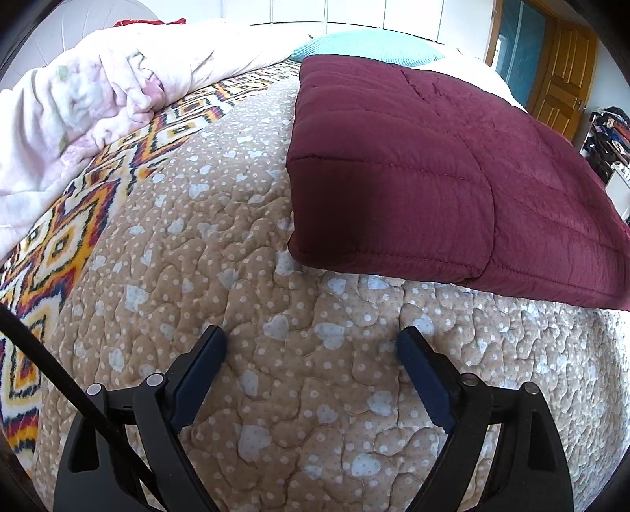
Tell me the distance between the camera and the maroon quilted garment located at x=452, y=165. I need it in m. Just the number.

0.092

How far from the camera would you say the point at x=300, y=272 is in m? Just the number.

0.132

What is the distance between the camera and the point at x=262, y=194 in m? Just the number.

0.167

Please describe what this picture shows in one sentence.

A two-fingered gripper is positioned over a bed with a tan patterned quilted cover, on which lie a folded maroon quilted item, a rumpled pale blanket and a teal pillow-like item, with a wooden door in the background.

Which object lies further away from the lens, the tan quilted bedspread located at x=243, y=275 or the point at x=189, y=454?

tan quilted bedspread located at x=243, y=275

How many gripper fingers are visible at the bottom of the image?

Two fingers.

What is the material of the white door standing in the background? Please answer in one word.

Brown

